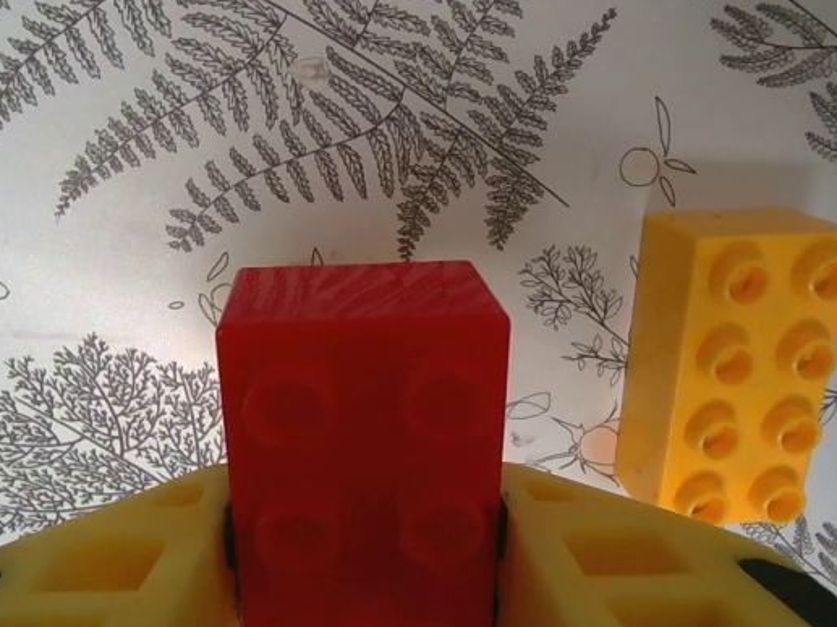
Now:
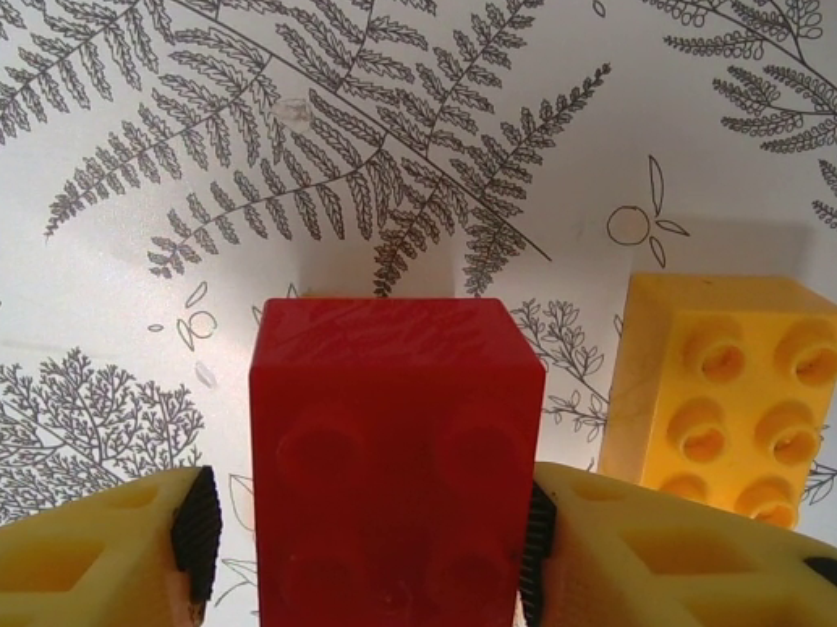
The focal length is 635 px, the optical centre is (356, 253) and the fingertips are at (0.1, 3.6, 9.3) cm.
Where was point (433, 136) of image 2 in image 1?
[450, 89]
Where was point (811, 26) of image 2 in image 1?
out of view
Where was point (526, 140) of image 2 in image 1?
[540, 87]
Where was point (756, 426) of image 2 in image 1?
[778, 346]
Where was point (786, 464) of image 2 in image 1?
[808, 379]
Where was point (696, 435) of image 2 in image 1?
[725, 359]
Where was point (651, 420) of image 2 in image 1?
[680, 349]
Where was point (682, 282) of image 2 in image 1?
[694, 218]
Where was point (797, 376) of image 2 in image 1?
[815, 292]
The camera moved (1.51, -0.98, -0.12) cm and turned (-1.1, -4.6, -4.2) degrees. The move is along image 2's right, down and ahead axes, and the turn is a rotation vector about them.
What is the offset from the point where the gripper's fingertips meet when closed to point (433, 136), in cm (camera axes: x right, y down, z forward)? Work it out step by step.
Match in image 1: (450, 89)
Lens distortion: small
With the camera's turn undone = (450, 89) rotated by (1.1, 4.6, 4.2) degrees = (516, 83)
Disparity in x = 516 - 433 = 83 px
Pixels from centre = 516 - 356 = 160 px
Depth = (focal length · move right - pixels from centre · move ahead) / disparity = (635 · 1.51 - 160 · (-0.12)) / 83 = (958.85 - (-19.2)) / 83 = 978.05 / 83 = 11.8 cm
Right of the camera = (x - centre x) · depth / focal length = (433 - 356) · 11.8 / 635 = 1.4 cm
Down from the camera = (y - centre y) · depth / focal length = (136 - 253) · 11.8 / 635 = -2.2 cm
From the fingertips = (right, down, depth) - fingertips = (1.4, -2.2, 11.8) - (0.1, 3.6, 9.3) = (1.3, -5.8, 2.5) cm
Between the fingers? no
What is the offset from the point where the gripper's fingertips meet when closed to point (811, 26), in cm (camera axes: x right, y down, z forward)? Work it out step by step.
Match in image 1: out of view, so can't triangulate
Depth by eye ≈ 11.1 cm
Right of the camera = (x - centre x) · depth / focal length = (811 - 356) · 11.1 / 635 = 8.0 cm
Down from the camera = (y - centre y) · depth / focal length = (26 - 253) · 11.1 / 635 = -4.0 cm
From the fingertips = (right, down, depth) - fingertips = (8.0, -4.0, 11.1) - (0.1, 3.6, 9.3) = (7.9, -7.6, 1.8) cm
Between the fingers? no
